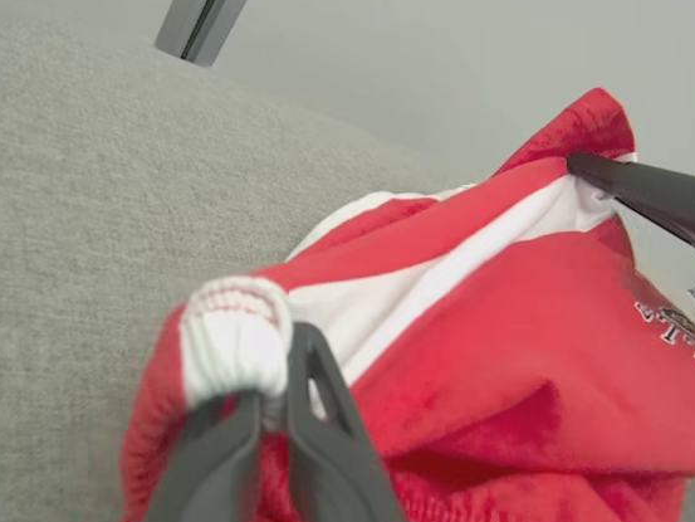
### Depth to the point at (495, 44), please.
I'd say 709 millimetres.

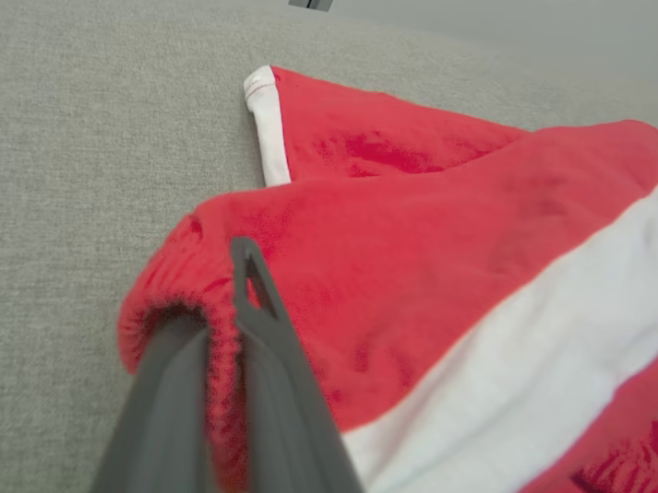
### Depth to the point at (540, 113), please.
I'd say 320 millimetres.

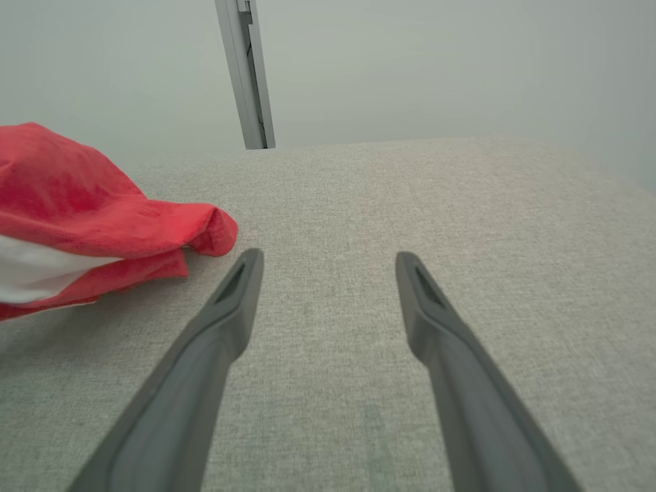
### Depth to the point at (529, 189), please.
I'd say 287 millimetres.

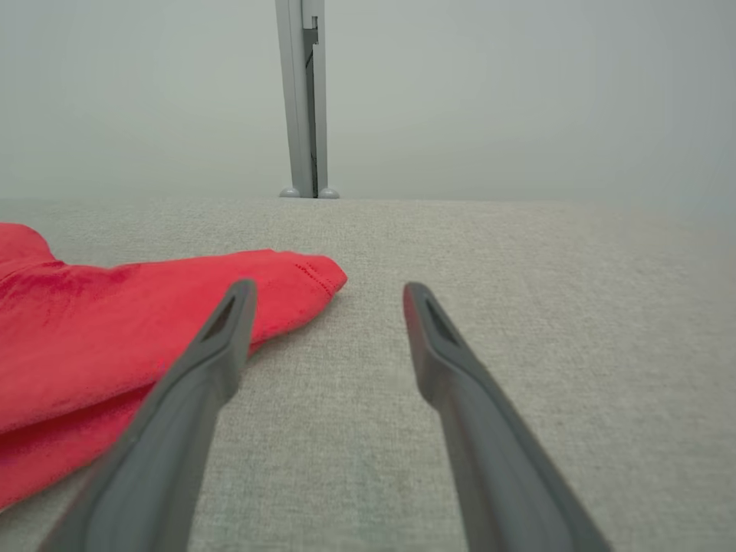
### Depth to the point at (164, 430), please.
I'd say 61 millimetres.

